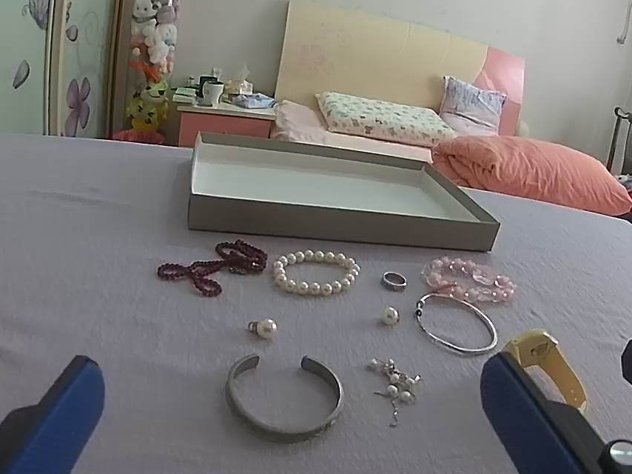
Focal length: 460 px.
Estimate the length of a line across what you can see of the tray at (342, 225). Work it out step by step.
Real span ≈ 34.3 cm
Edge pixels: (189, 179), (475, 201)
Span in the image = √((475 − 189)² + (201 − 179)²) = 287 px
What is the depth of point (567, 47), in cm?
245.2
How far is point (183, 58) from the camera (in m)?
2.253
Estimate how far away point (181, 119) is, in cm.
207.1
